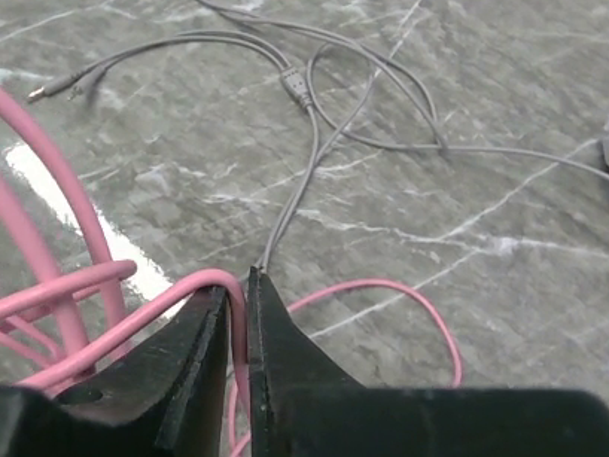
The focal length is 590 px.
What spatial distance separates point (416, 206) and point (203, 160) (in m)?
0.156

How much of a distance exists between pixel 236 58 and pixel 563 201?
27.0 cm

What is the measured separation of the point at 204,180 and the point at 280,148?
6.1 cm

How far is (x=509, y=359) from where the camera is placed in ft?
1.331

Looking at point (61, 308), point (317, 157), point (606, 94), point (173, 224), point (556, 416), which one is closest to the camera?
point (556, 416)

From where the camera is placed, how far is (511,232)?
43.7 centimetres

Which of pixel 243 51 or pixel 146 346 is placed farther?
pixel 243 51

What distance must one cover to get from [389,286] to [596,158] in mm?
207

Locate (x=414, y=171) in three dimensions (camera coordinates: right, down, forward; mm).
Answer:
(80, -42, 438)

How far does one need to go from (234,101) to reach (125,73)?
0.082 meters

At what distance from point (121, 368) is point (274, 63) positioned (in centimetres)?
38.7

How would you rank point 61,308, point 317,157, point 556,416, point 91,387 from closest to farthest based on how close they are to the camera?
point 556,416
point 91,387
point 61,308
point 317,157

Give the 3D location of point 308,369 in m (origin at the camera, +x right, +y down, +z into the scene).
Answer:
(0.001, 0.021, 0.086)

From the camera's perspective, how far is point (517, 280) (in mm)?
426

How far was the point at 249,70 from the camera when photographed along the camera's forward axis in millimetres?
439

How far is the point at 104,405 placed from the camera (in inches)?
2.68

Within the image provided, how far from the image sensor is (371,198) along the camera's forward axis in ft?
1.391

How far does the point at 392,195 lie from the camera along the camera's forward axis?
1.404 ft

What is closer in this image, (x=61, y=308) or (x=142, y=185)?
(x=61, y=308)

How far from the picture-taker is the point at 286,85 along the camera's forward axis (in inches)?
17.15

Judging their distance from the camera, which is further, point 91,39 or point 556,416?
point 91,39

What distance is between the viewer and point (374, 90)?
0.455m

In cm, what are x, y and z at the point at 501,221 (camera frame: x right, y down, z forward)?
(14.3, -0.6, 43.9)
